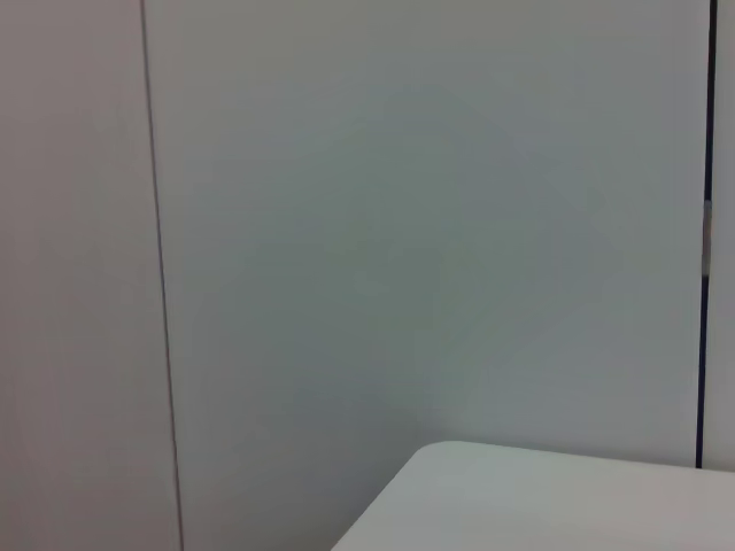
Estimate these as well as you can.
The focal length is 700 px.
What's the range from the camera to the wall at (436,230)?
Answer: 19.2 inches
Could you estimate how far point (248,333) is from the camera?
Answer: 22.3 inches
Which one's further back, point (639,265) or point (286,171)?
Answer: point (286,171)
From the camera, how far is point (269,119)?
Answer: 20.7 inches
Give an estimate of the distance between point (639,265) and the wall at (436,230).
Answer: 5.2 inches
Would you say point (656,266) is behind point (283,119), depth-wise, from the camera's view?
Answer: nope
From this vantage point, how far off is point (407,511)?
Answer: 15.9 inches
